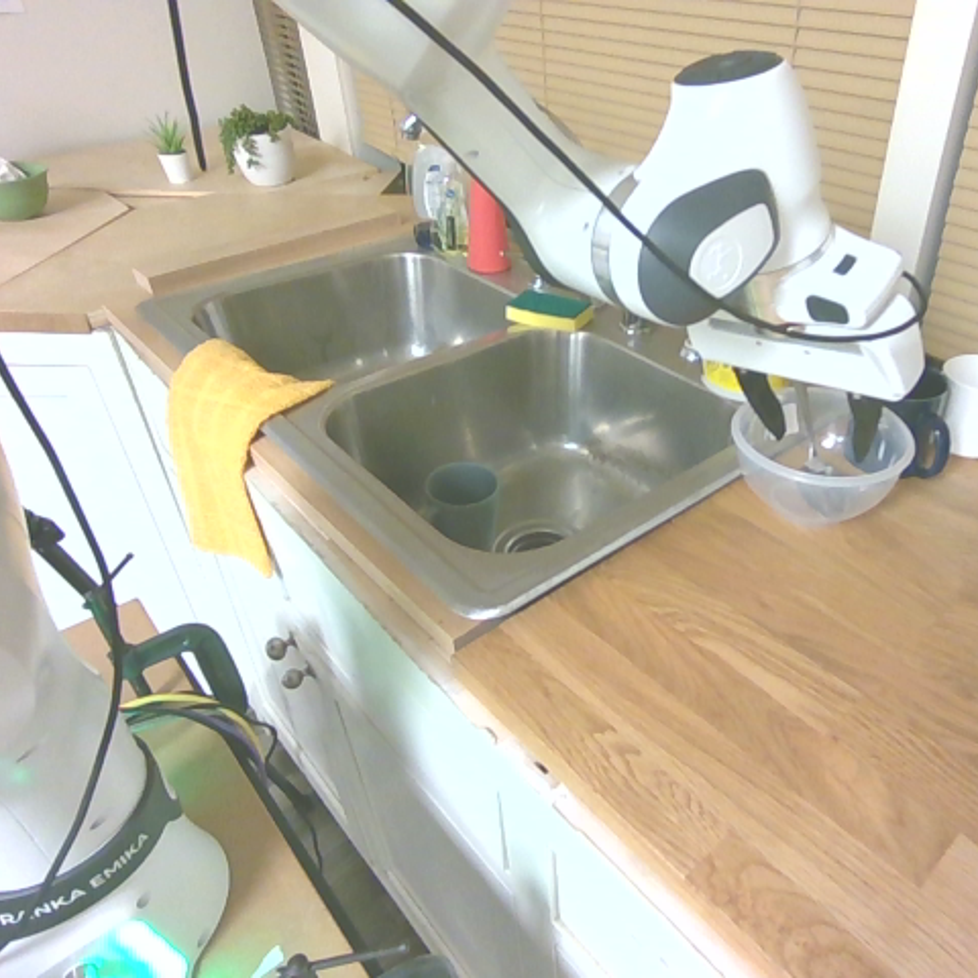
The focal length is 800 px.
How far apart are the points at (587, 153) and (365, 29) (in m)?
0.229
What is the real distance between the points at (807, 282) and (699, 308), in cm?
10.2
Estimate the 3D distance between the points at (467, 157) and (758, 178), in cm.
18.2
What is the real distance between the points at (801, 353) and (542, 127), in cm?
25.7
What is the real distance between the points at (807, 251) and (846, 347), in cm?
8.3
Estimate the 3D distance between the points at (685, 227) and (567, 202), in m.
0.102
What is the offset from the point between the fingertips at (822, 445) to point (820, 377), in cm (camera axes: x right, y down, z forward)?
-2.9, -4.8, -9.6
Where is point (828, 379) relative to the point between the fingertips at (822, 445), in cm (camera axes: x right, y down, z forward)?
-2.4, -4.6, -10.0
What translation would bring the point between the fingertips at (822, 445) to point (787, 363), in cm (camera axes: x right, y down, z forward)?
-5.2, -6.1, -8.3
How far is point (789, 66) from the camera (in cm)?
49.0
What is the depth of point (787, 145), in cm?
49.5
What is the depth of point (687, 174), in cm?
47.5
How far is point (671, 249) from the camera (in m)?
0.470
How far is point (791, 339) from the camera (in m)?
0.622
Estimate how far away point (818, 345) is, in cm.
60.7
